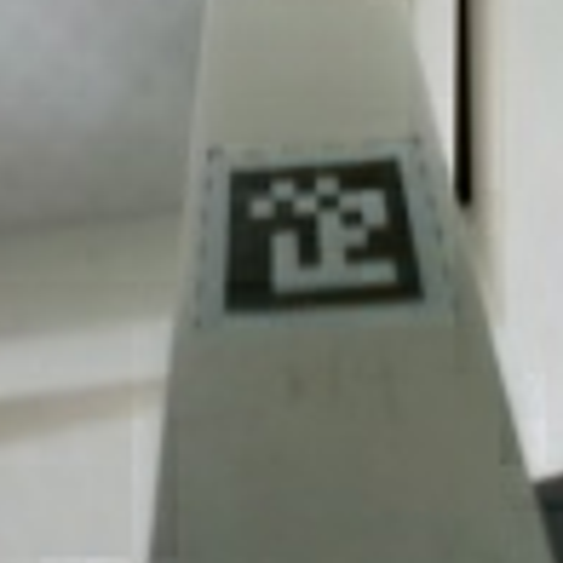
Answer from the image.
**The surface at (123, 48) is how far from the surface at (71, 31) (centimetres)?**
1.0 cm.

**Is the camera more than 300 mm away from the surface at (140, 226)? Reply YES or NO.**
NO.

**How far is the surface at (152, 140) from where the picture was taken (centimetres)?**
18.3 cm.

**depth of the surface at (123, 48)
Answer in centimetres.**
17.8 cm.

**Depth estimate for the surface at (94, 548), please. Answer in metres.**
0.175 m.

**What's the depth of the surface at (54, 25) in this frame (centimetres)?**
17.6 cm.

